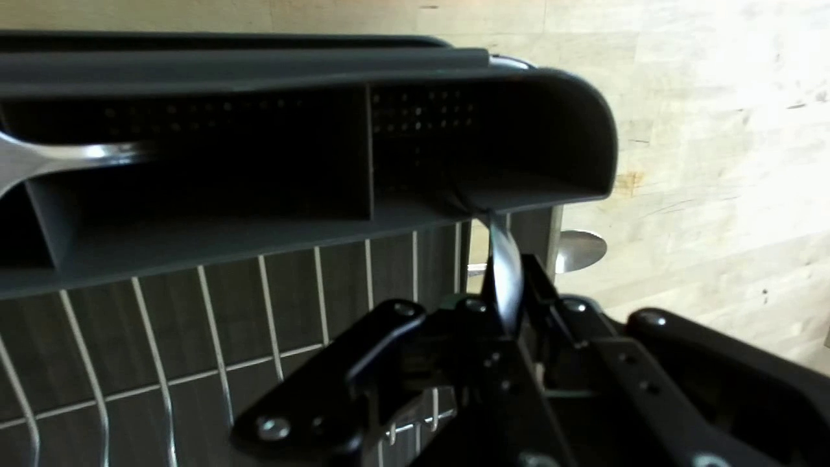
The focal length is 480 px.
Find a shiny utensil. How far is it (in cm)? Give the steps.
Location: (583, 247)
Opposite edges: (581, 230), (581, 268)
Size in the image = 268 - 230 = 38 px
Real size: about 3.4 cm
Depth = focal length * real size / size in the image = 480 * 3.4 / 38 = 42.9 cm
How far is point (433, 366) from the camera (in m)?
0.120
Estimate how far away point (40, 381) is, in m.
0.236
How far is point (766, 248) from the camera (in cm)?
56.5
